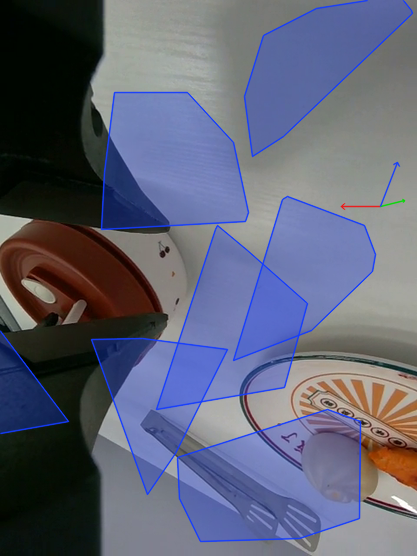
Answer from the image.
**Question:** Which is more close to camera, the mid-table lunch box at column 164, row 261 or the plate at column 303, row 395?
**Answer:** the mid-table lunch box

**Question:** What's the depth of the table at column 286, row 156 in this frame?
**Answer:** Roughly 6.2 inches from the viewpoint.

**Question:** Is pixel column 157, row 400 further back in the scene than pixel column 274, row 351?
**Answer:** Yes.

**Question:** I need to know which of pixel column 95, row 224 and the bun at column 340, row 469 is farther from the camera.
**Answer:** It would be the bun at column 340, row 469.

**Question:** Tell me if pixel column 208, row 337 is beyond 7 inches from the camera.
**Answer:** Yes.

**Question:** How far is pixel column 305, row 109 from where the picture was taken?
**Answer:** The camera is 5.6 inches from pixel column 305, row 109.

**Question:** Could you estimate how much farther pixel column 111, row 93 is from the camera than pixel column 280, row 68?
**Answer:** Something like 1.7 inches.

